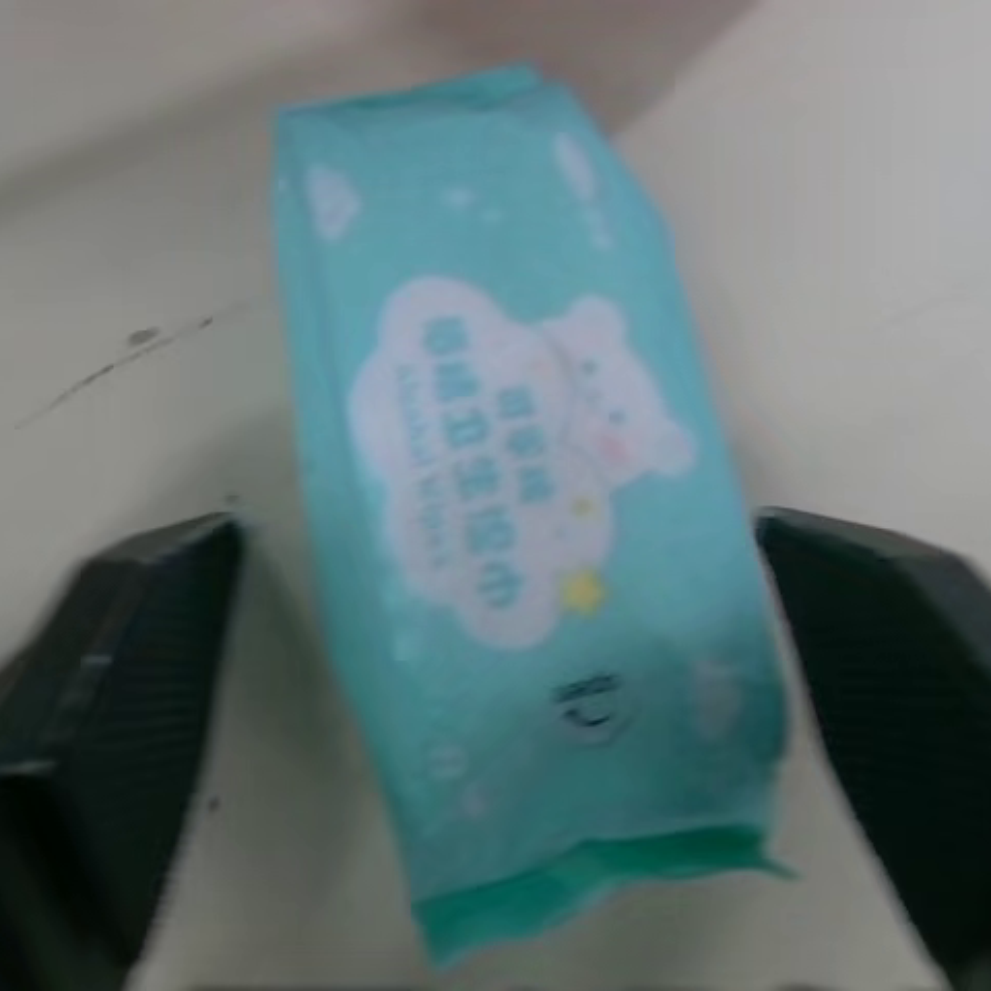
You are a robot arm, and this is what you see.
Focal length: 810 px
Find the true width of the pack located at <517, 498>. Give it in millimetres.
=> Probably around 49 mm.
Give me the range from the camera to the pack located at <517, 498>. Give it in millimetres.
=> It's about 86 mm away.
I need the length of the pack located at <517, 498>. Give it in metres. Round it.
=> around 0.10 m
